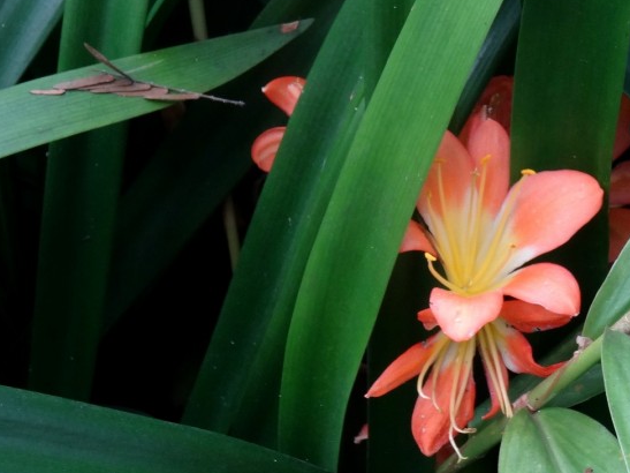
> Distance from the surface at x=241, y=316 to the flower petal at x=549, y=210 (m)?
0.162
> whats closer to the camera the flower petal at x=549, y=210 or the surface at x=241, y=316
flower petal at x=549, y=210
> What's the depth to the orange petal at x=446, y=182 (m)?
0.493
